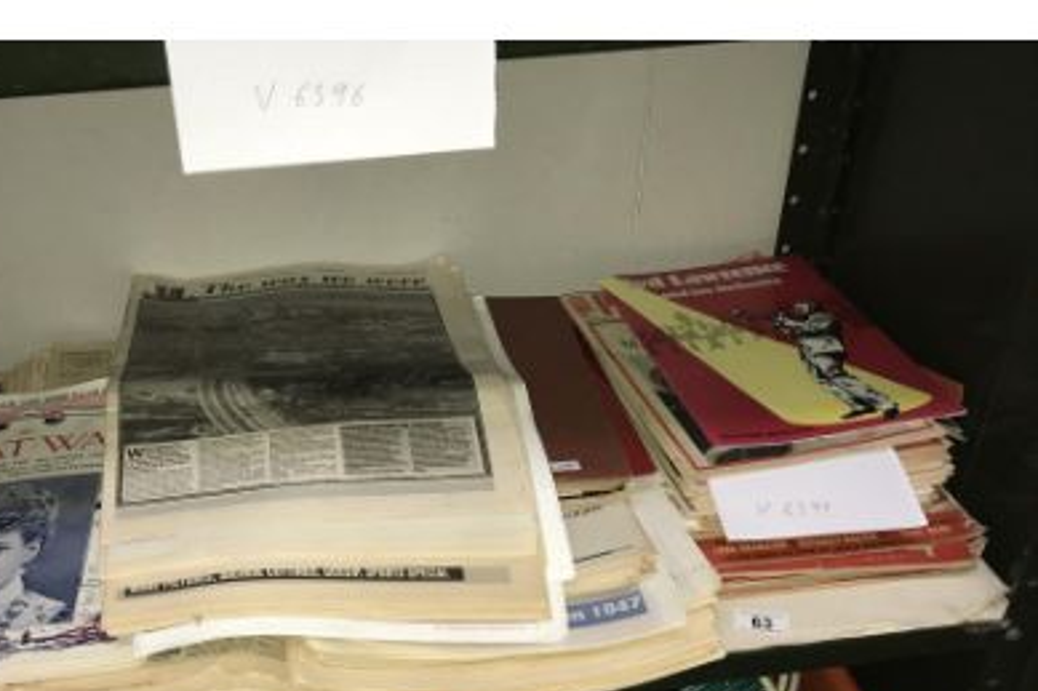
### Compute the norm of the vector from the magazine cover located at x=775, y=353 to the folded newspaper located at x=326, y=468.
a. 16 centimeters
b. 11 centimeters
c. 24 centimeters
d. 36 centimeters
d. 36 centimeters

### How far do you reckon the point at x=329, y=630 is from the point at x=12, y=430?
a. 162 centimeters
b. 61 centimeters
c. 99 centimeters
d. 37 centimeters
d. 37 centimeters

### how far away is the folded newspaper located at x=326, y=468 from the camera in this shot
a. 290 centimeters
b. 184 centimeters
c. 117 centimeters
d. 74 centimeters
c. 117 centimeters

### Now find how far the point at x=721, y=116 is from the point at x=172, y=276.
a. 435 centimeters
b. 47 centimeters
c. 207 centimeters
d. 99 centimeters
b. 47 centimeters

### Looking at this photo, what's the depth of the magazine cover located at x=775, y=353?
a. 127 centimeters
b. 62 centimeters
a. 127 centimeters

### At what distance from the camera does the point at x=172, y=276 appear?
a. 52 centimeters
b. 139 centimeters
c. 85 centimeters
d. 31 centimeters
b. 139 centimeters

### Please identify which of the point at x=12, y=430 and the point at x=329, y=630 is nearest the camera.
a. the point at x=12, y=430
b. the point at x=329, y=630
b. the point at x=329, y=630

